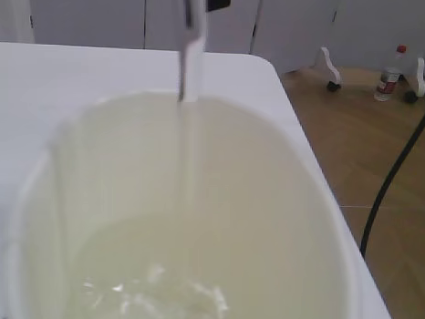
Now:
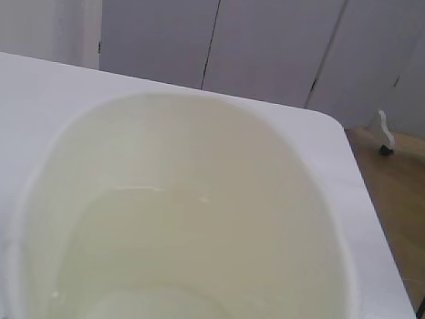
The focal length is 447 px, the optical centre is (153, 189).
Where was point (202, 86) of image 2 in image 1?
[144, 45]
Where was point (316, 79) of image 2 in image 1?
[257, 24]
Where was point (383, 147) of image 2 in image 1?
[330, 83]
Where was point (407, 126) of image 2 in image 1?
[350, 59]
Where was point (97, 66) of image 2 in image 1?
[34, 39]
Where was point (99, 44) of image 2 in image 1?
[31, 18]
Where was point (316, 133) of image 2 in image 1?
[250, 76]
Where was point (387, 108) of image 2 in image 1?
[328, 44]
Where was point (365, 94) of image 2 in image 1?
[306, 33]
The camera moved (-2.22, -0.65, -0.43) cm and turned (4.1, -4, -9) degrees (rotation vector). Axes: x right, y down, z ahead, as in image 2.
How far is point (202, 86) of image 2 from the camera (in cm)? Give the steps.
In image 1: (144, 45)
Lens distortion: small
With the camera's turn undone = (144, 45) rotated by (-4.1, 4, 9) degrees = (195, 82)
Disparity in x = 195 − 202 = -7 px, too small to triangulate
Estimated depth ≈ 151.1 cm
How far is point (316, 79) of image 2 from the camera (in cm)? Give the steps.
In image 1: (257, 24)
Lens distortion: small
With the camera's turn undone = (257, 24) rotated by (-4.1, 4, 9) degrees = (310, 77)
Disparity in x = 310 − 316 = -6 px, too small to triangulate
Estimated depth ≈ 157.8 cm
